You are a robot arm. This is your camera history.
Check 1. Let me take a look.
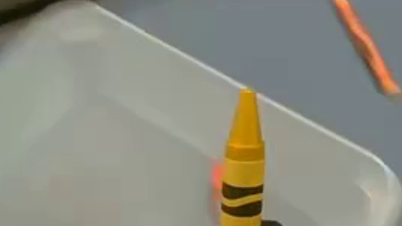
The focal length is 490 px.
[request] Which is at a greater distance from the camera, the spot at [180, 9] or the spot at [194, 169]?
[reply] the spot at [180, 9]
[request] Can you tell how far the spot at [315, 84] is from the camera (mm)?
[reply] 326 millimeters
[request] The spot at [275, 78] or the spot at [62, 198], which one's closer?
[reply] the spot at [62, 198]
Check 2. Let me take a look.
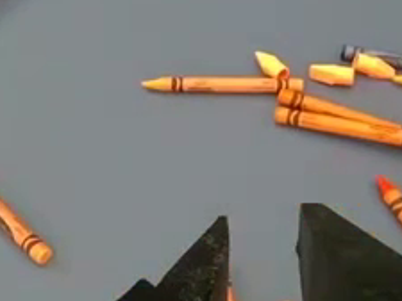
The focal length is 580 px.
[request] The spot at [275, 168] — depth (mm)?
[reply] 300 millimeters
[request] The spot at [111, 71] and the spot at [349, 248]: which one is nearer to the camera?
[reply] the spot at [349, 248]
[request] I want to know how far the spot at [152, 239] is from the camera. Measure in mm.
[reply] 275 millimeters
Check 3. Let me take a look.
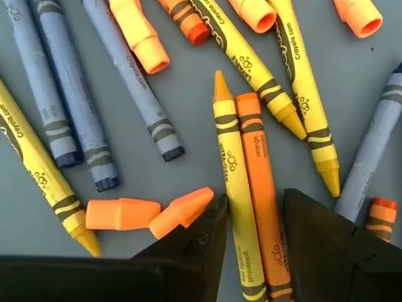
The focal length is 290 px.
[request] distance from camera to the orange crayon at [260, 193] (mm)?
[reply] 101 millimeters
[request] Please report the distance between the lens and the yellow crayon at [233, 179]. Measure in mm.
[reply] 100 millimeters
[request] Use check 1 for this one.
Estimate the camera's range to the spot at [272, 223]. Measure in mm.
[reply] 102 millimeters
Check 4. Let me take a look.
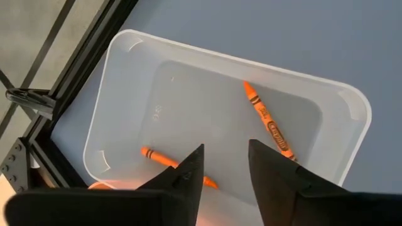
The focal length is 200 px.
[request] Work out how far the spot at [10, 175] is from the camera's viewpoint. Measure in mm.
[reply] 278 millimeters
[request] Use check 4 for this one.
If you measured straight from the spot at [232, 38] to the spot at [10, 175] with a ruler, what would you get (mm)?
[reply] 344 millimeters
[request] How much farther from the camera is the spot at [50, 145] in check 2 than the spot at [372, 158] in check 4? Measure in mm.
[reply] 152 millimeters
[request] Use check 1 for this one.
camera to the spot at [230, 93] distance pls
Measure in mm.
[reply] 237 millimeters
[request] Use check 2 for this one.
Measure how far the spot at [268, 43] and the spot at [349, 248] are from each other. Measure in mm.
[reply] 294 millimeters
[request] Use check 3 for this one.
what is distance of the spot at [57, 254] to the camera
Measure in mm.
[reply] 110 millimeters
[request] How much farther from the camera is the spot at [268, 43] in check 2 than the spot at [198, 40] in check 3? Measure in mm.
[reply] 256 millimeters
